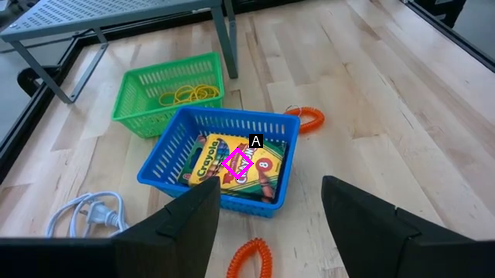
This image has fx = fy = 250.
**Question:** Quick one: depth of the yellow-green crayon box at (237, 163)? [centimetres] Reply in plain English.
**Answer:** The yellow-green crayon box at (237, 163) sits 27.6 centimetres from the camera.

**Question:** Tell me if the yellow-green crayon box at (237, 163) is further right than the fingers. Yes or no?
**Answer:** no

